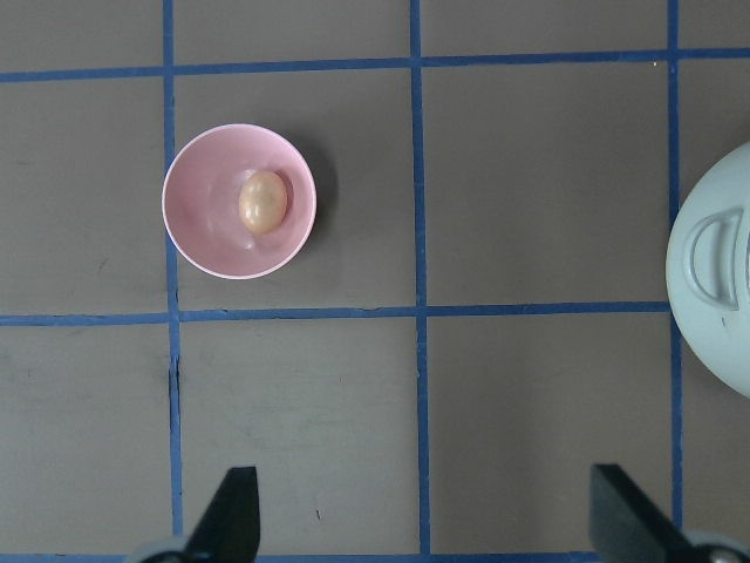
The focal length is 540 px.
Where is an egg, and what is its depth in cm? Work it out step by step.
Pixel: (264, 190)
Opposite edges: (263, 171), (263, 233)
Apparent size = 233 − 171 = 62 px
True size ≈ 5.7 cm
Distance = focal length × true size ÷ apparent size = 540 × 5.7 ÷ 62 = 49.6 cm
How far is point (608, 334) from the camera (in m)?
0.51
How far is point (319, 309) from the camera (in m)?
0.52
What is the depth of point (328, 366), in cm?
52.3
